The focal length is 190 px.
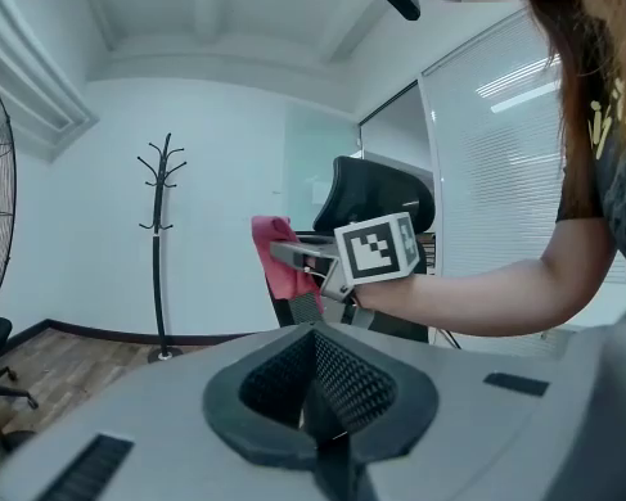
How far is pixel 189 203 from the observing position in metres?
1.376

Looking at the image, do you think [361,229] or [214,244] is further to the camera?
[214,244]

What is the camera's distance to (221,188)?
1.461 metres

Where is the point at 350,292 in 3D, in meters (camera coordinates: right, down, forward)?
(0.046, 0.052, 0.237)

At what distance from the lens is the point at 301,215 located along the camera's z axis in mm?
1747

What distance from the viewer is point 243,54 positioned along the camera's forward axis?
1416 mm

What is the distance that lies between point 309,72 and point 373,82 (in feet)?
2.587

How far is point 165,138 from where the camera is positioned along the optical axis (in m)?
1.222

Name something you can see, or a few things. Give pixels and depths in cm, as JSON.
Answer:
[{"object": "red cloth", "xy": [278, 276], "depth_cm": 30.8}]

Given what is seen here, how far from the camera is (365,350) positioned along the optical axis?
0.270 ft

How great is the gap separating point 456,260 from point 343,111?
193.8 cm

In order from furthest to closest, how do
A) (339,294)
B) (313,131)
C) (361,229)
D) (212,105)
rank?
(313,131) → (212,105) → (339,294) → (361,229)

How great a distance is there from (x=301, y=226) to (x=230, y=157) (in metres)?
0.889

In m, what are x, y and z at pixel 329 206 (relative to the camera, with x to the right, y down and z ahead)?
(0.032, -0.085, 0.363)

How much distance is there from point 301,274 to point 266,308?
156.1cm

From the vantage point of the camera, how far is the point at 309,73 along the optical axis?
1.718m

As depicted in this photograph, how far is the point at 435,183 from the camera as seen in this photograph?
1188 mm
